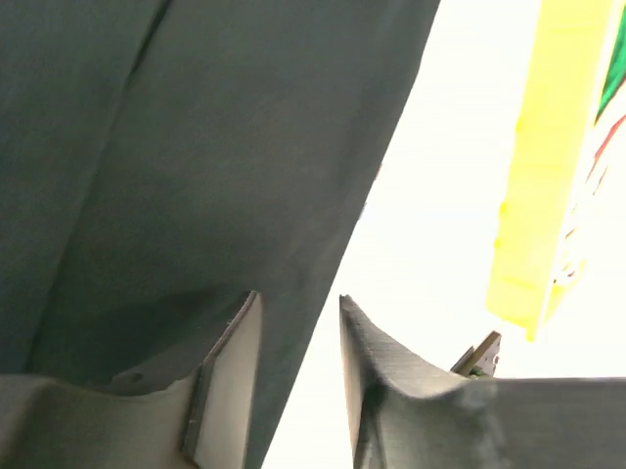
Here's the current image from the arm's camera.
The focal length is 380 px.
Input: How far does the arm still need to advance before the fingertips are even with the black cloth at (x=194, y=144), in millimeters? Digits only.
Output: 35
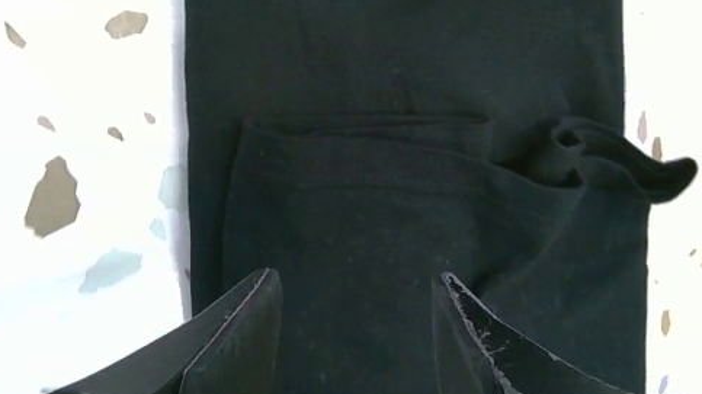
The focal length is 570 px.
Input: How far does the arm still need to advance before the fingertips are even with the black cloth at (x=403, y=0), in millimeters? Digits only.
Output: 127
